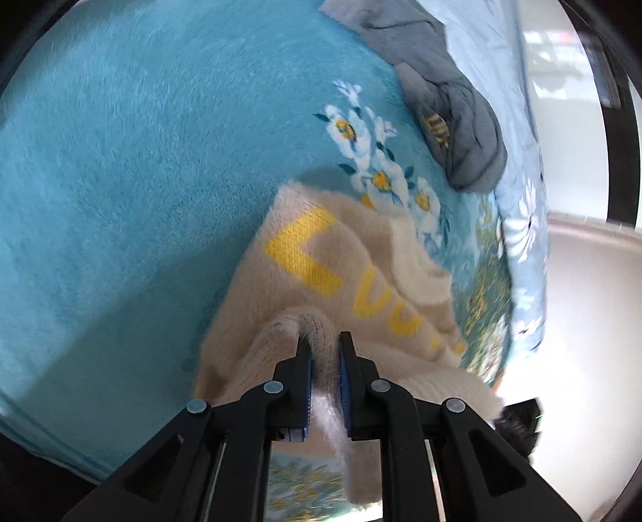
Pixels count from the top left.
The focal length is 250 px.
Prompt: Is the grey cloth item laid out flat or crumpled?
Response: crumpled

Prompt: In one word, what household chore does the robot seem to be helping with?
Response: laundry

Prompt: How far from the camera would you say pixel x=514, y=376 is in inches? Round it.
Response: 33 inches

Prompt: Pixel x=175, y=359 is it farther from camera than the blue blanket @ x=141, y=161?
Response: yes

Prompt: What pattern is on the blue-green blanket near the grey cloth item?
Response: white flowers with yellow centres

